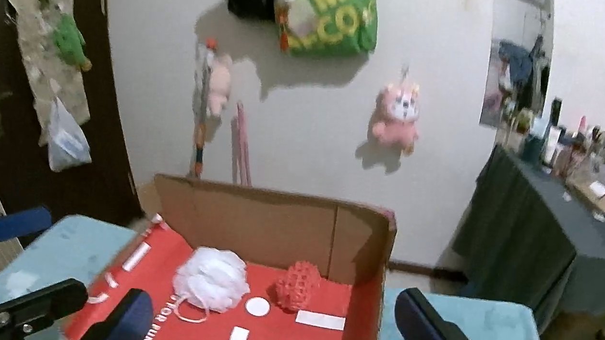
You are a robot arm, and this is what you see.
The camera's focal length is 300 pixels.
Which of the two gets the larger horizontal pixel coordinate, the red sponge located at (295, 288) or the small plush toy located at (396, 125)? The small plush toy
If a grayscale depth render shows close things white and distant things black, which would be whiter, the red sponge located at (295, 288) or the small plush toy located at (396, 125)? The red sponge
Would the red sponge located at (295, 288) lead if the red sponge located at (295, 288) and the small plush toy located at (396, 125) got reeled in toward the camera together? Yes
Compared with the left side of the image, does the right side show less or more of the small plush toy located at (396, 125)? More
